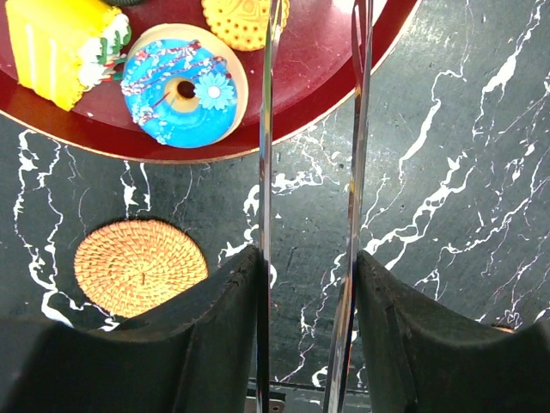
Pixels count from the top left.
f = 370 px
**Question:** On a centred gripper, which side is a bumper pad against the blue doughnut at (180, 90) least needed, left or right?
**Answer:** right

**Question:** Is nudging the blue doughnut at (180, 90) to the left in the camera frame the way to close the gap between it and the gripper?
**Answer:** no

